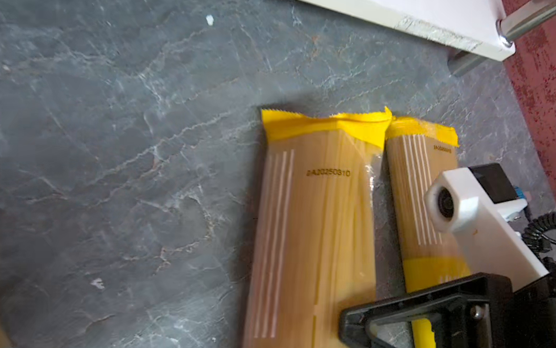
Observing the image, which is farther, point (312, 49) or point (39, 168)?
point (312, 49)

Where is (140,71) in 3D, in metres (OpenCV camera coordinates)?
(-0.081, -0.056, 0.242)

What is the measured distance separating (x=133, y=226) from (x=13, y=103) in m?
0.08

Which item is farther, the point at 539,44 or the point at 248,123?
the point at 539,44

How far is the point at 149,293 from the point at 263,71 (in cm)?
17.0

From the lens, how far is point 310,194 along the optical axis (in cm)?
21.0

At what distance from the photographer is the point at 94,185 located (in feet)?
0.69

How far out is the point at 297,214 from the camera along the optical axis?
20.7cm

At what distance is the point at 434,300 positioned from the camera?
6.33 inches

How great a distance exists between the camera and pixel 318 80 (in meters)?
0.31

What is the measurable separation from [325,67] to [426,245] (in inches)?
6.62

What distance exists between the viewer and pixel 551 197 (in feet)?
1.52

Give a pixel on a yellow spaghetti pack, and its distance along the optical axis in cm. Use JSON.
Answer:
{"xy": [307, 247], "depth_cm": 19.4}

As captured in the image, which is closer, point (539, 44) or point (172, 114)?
point (172, 114)

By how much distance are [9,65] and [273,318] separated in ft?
0.59

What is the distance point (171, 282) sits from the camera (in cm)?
20.8

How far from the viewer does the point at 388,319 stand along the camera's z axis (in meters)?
0.16

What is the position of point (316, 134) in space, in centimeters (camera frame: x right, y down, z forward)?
(2.6, -2.3, 23.2)
